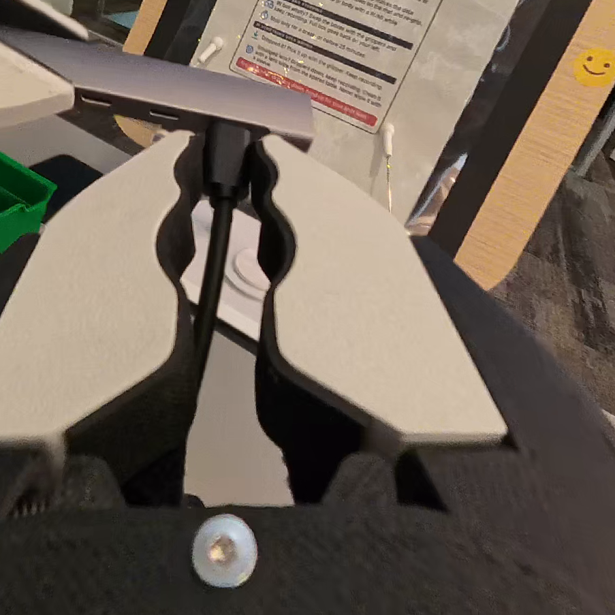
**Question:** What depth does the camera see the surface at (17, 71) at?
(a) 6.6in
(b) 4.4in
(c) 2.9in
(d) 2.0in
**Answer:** b

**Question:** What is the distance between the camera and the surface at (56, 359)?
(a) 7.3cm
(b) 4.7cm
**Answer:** a

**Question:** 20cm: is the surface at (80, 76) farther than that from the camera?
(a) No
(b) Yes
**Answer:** a

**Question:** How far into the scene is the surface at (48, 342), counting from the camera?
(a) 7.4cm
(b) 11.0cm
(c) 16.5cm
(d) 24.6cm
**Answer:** a

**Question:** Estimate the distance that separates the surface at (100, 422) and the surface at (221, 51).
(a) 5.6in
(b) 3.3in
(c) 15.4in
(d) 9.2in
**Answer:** c

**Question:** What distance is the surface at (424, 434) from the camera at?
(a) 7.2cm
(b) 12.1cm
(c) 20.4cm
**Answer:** a

